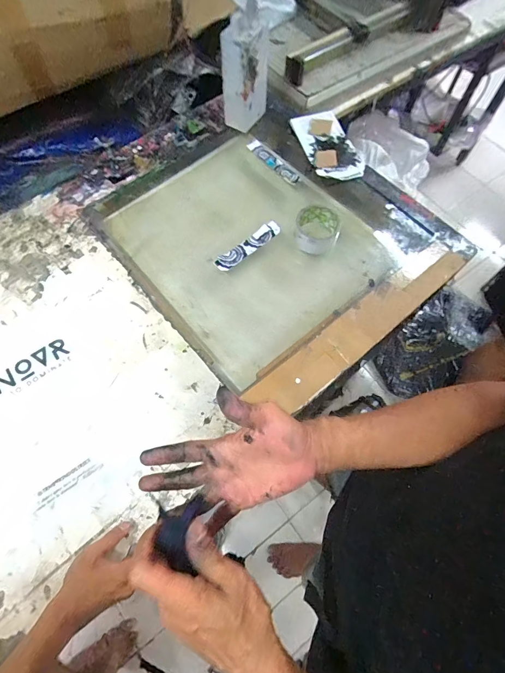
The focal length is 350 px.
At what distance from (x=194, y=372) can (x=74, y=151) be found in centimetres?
75.7

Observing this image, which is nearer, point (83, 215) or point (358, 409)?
point (83, 215)

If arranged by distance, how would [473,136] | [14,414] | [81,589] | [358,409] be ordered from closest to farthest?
[81,589], [14,414], [358,409], [473,136]

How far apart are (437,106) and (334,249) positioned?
1.164m

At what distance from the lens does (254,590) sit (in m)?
0.284

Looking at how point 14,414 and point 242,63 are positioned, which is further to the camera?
point 242,63

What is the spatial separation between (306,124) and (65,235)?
58.9cm

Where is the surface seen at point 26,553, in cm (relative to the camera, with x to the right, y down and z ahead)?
(-32.4, 31.2, 50.9)

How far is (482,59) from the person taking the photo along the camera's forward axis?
3.874ft

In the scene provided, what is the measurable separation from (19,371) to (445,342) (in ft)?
4.455

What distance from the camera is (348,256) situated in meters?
0.706

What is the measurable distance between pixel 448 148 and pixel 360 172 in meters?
1.047

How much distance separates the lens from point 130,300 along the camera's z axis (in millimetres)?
668

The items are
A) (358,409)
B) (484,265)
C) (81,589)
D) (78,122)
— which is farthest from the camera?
(484,265)

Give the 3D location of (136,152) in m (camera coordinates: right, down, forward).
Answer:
(-0.263, -0.414, 0.798)

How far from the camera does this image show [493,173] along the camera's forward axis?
1732 millimetres

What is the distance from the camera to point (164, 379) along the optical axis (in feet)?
2.020

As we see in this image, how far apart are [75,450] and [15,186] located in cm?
75.8

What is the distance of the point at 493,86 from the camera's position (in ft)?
4.584

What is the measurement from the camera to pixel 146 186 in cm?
78.4

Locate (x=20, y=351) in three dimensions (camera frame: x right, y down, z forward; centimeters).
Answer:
(-41.0, 2.7, 62.6)

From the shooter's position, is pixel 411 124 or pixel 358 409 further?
pixel 411 124

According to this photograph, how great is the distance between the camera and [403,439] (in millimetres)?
360
